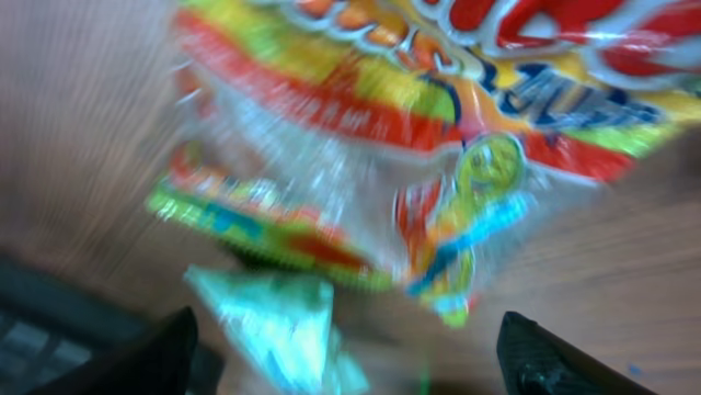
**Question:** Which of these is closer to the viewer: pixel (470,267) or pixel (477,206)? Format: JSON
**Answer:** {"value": "pixel (477,206)"}

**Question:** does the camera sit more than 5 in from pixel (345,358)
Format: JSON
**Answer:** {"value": true}

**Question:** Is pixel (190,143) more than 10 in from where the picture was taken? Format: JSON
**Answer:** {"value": false}

